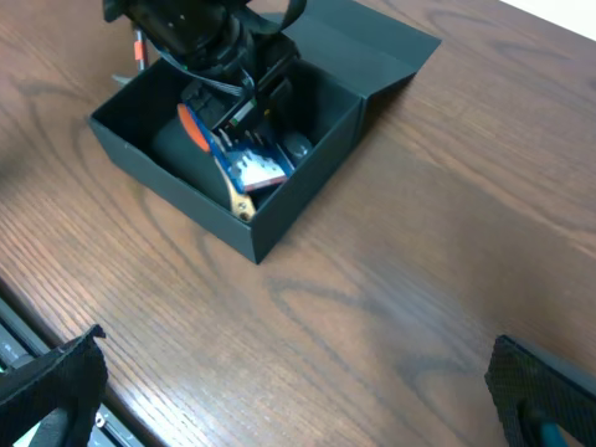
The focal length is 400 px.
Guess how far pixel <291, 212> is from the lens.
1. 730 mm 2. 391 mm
2.
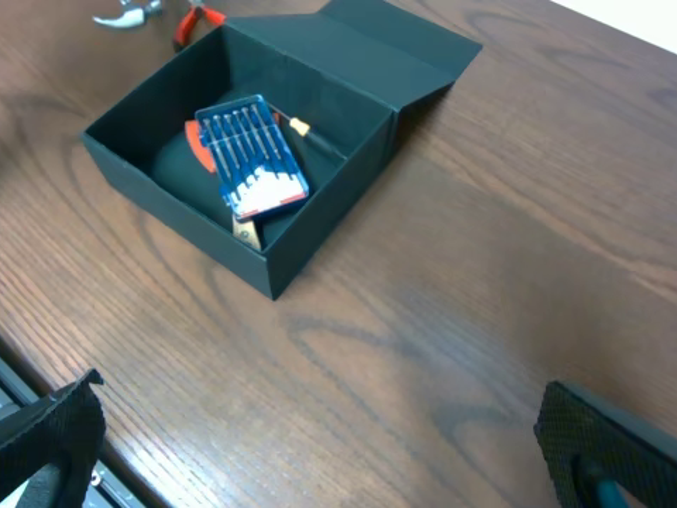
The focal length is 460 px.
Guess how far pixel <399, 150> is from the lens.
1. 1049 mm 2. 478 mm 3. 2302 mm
2.
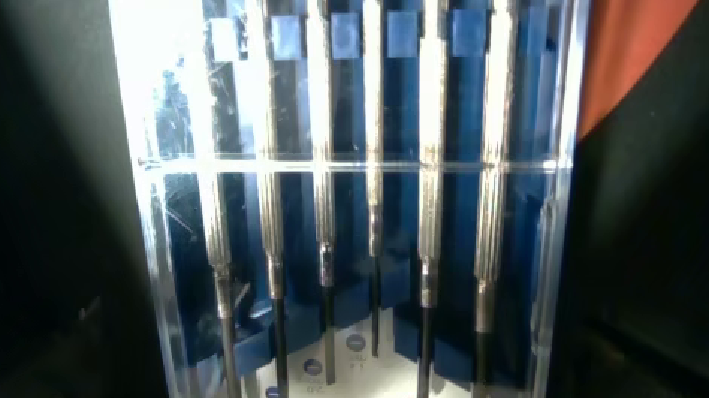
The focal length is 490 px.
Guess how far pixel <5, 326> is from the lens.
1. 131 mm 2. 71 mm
1.
